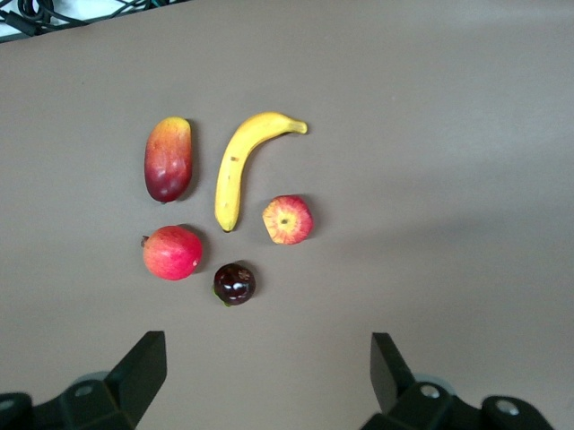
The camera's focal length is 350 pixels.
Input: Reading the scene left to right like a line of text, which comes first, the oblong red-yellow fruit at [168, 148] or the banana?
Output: The oblong red-yellow fruit
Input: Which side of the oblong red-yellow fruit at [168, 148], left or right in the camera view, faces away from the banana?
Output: Left
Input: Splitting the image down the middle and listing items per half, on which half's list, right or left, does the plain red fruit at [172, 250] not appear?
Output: Right
